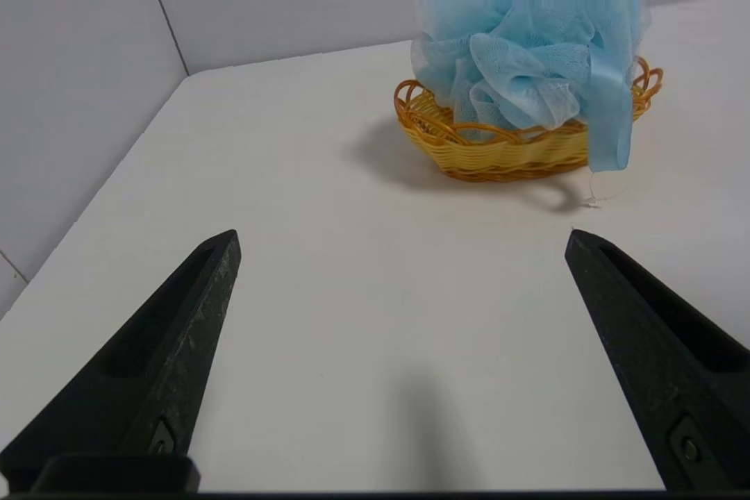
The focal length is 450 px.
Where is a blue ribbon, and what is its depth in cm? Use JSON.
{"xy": [608, 94], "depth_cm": 24.4}
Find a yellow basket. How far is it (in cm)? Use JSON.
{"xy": [531, 153], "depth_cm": 28.9}
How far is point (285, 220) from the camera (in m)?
0.33
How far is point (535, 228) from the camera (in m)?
0.29
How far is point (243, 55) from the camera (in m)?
0.61
